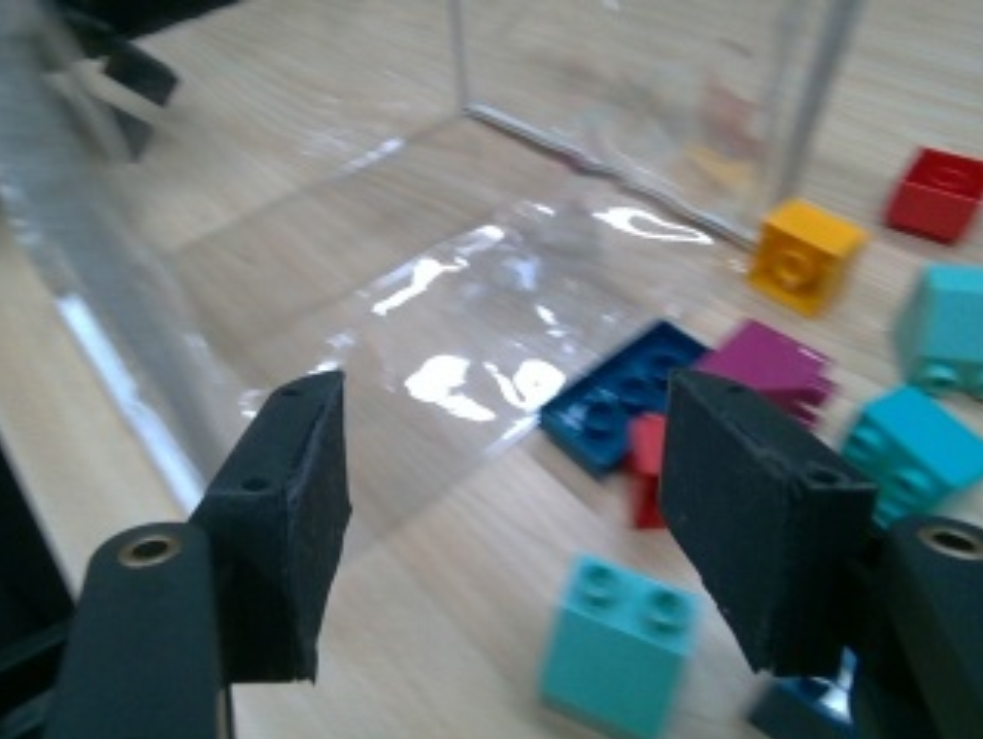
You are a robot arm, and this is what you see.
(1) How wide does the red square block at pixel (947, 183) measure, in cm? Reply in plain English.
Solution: The real-world width of the red square block at pixel (947, 183) is close to 3.3 centimeters.
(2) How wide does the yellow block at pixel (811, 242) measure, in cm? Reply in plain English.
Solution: The real-world width of the yellow block at pixel (811, 242) is close to 3.3 centimeters.
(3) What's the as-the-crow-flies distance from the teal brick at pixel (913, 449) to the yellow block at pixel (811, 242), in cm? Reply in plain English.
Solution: The actual distance between the teal brick at pixel (913, 449) and the yellow block at pixel (811, 242) is close to 9.2 centimeters.
